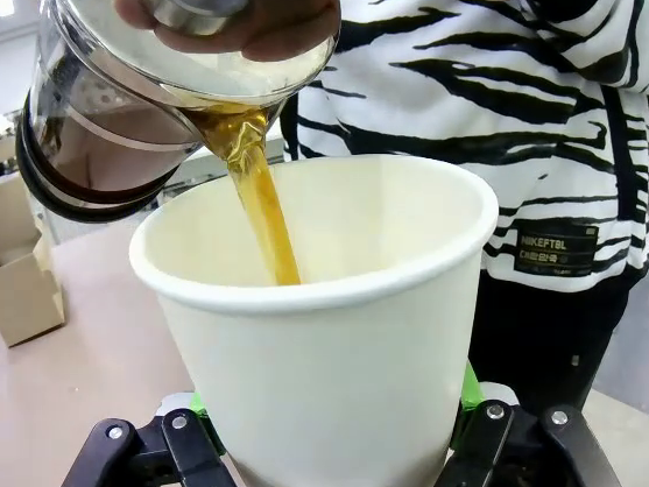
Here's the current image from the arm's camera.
Depth reading at point (602, 423)?
The z-distance from the camera to point (602, 423) is 1.122 m.
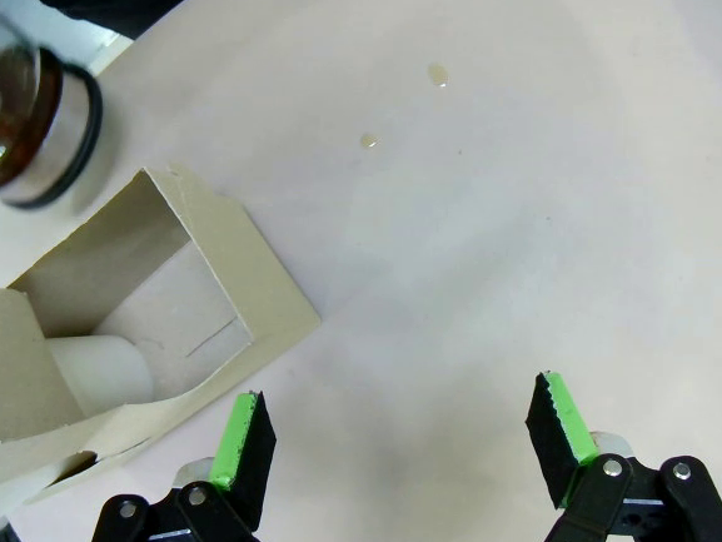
Depth reading at the brown carrier at (162, 302)?
The z-distance from the camera to the brown carrier at (162, 302) is 0.264 m.
